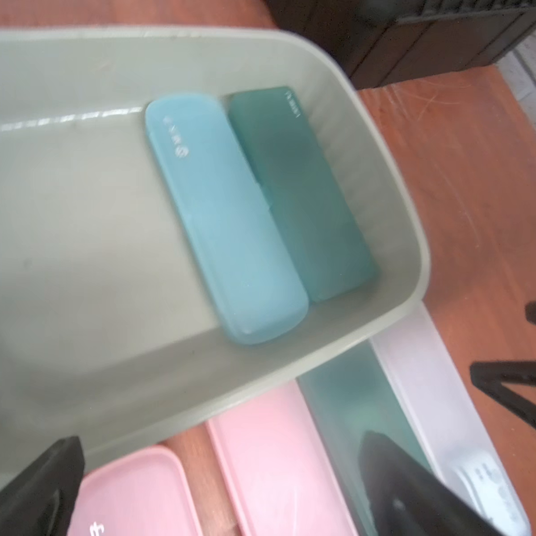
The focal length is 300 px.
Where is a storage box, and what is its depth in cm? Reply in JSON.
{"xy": [38, 328], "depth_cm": 20.2}
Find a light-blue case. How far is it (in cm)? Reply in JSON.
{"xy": [249, 274], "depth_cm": 24.0}
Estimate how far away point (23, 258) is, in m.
0.212
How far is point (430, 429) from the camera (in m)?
0.259
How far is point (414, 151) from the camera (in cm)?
36.8
